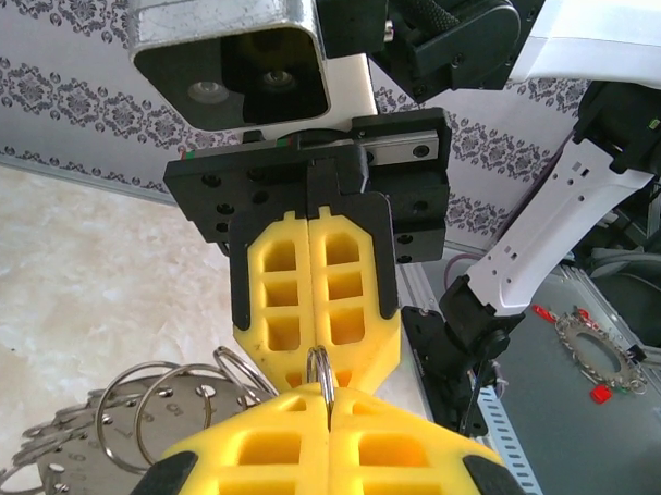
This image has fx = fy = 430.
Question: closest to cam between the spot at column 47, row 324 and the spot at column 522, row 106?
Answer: the spot at column 47, row 324

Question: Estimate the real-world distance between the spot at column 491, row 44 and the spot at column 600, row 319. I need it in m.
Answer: 0.861 meters

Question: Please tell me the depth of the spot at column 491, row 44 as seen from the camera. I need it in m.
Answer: 0.197 meters

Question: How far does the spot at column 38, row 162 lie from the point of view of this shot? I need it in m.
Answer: 0.654 meters

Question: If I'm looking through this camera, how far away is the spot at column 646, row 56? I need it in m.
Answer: 0.275 meters

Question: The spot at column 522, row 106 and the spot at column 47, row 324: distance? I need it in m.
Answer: 0.730 meters

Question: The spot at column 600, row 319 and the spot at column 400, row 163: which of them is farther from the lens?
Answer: the spot at column 600, row 319

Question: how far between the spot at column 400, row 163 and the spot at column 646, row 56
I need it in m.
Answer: 0.229 meters

